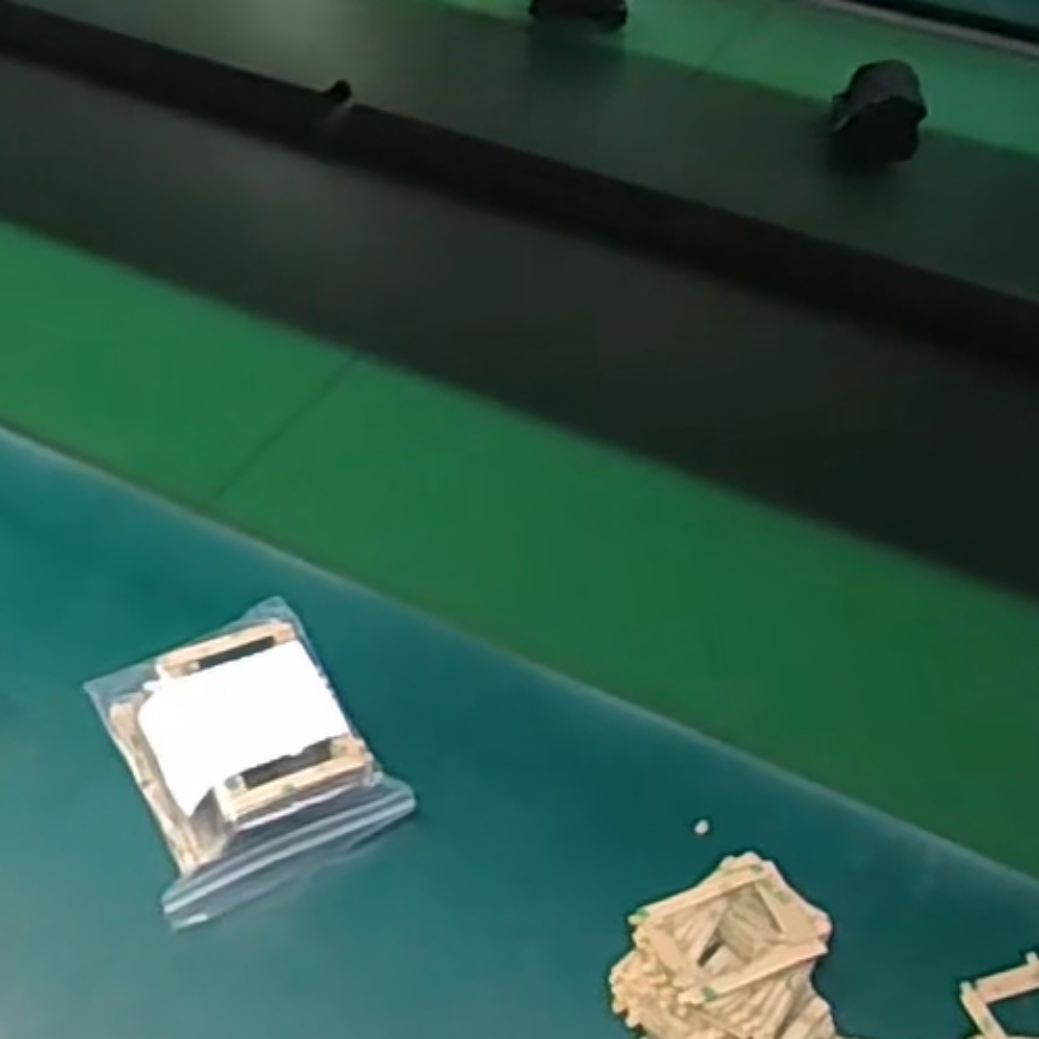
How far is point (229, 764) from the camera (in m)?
0.473
